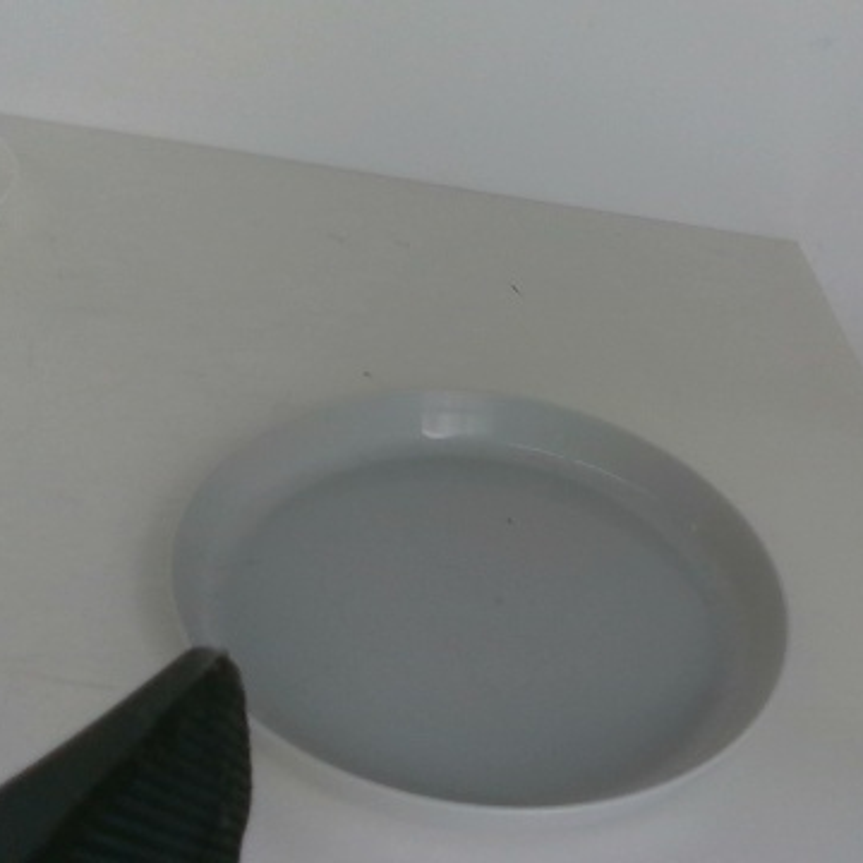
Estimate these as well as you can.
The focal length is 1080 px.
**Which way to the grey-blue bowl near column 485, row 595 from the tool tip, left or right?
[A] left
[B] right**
A

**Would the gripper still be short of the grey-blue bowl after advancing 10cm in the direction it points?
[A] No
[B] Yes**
B

